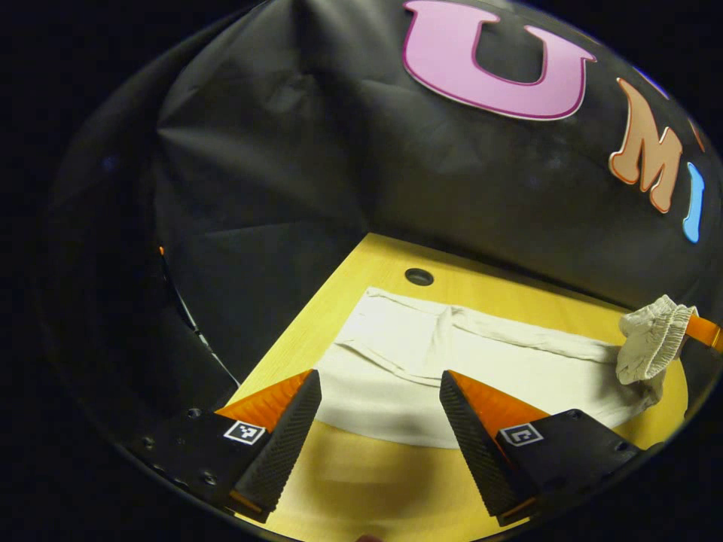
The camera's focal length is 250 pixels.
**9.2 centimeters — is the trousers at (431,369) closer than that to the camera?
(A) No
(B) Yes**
A

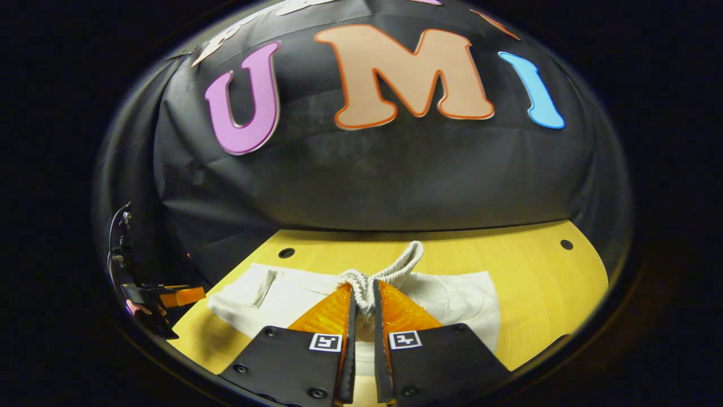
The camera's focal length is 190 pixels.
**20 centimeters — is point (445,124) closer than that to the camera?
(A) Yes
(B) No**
B

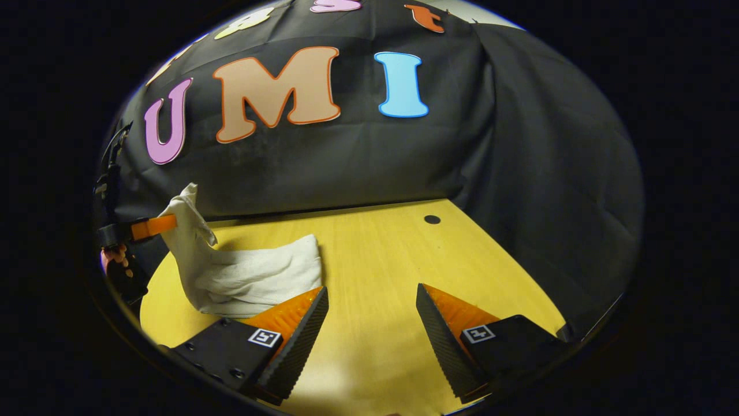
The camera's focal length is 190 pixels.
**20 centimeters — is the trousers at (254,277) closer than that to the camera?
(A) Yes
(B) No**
B

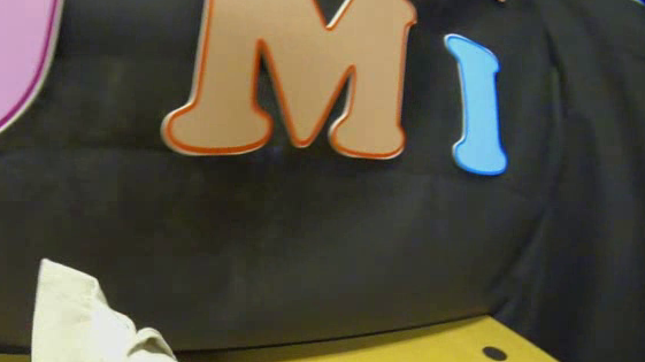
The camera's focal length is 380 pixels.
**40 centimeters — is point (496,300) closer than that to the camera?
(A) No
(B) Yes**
A

